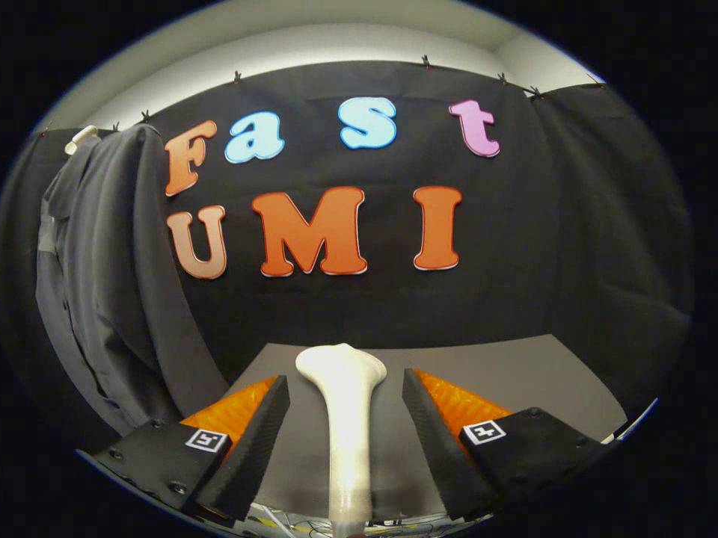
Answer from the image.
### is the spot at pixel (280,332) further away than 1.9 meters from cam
Nope.

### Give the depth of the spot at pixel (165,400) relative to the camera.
Approx. 0.179 meters.

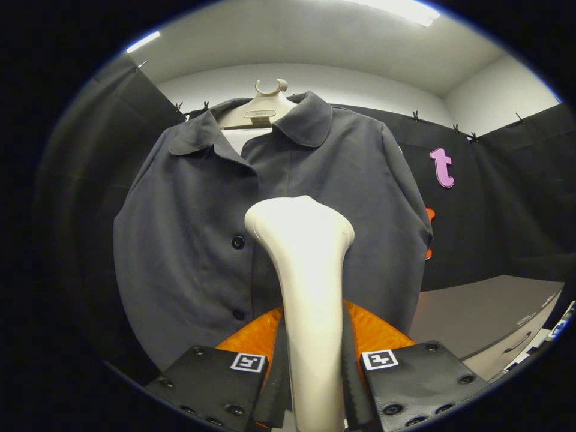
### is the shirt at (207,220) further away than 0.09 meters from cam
Yep.

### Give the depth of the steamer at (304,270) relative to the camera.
Approx. 0.120 meters.

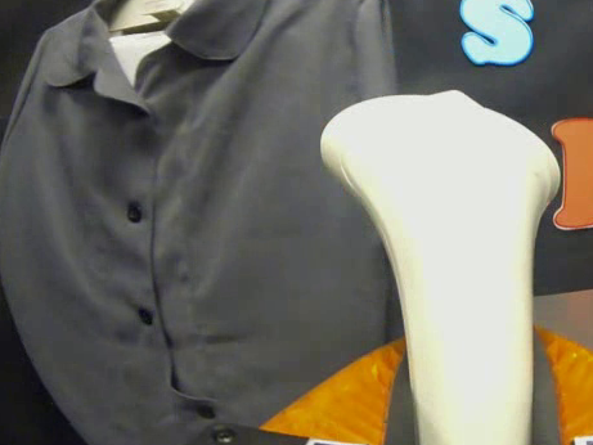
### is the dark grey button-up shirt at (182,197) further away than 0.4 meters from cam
Nope.

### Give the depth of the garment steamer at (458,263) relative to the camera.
Approx. 0.112 meters.

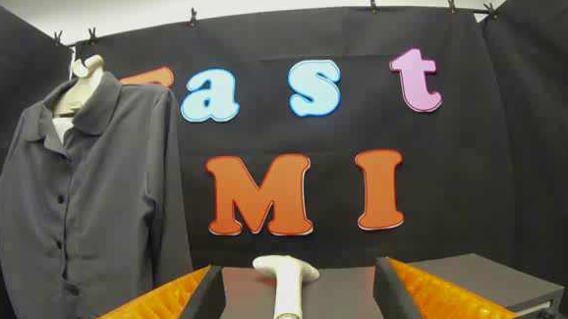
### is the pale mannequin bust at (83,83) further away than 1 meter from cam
Nope.

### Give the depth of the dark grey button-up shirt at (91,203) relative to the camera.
Approx. 0.484 meters.

